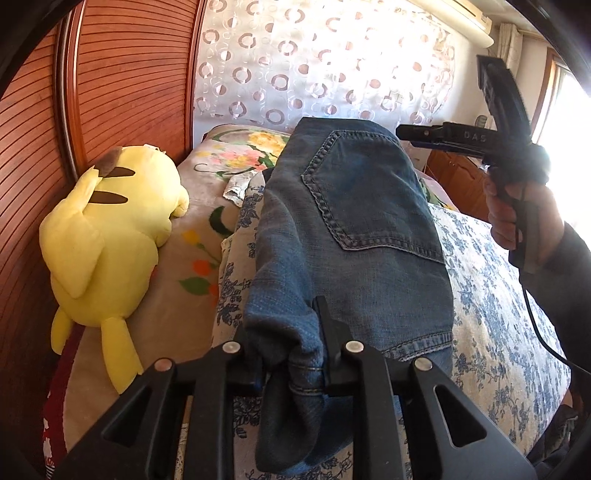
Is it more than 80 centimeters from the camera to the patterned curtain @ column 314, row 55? Yep.
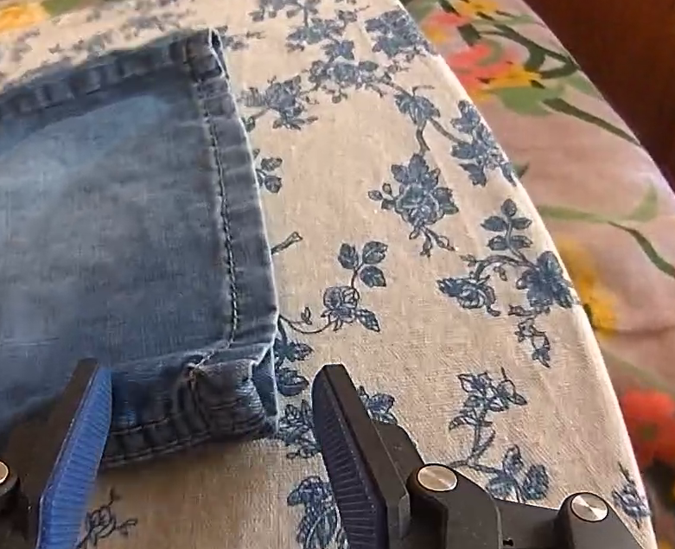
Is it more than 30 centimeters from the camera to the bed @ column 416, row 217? Nope.
